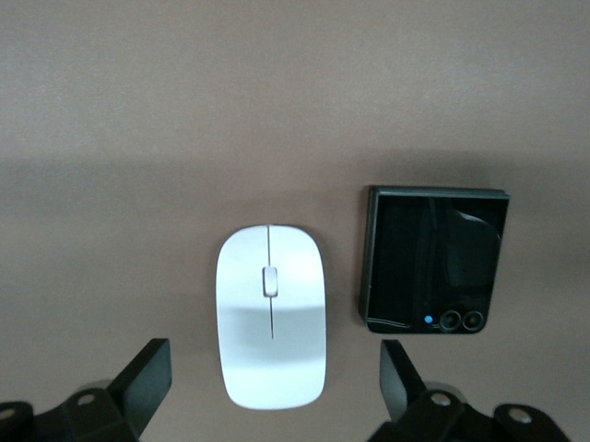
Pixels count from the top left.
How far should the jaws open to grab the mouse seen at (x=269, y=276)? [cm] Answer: 5.6 centimetres
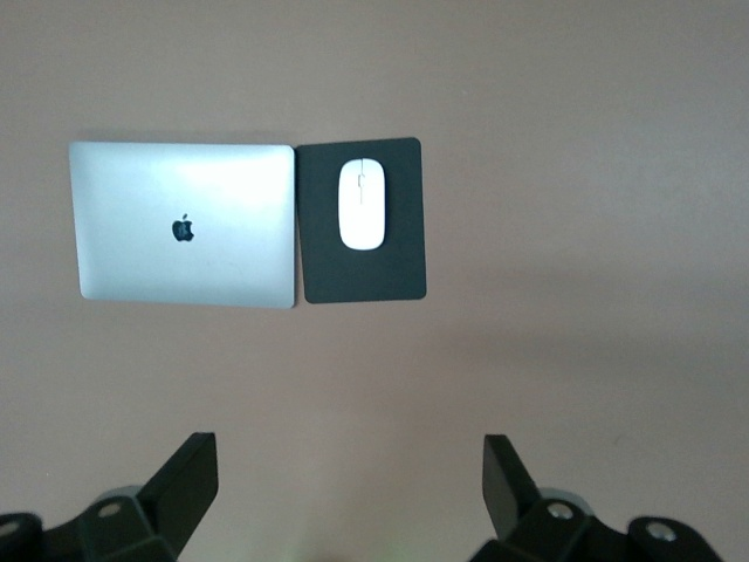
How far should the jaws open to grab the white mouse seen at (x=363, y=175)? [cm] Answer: 5.9 centimetres
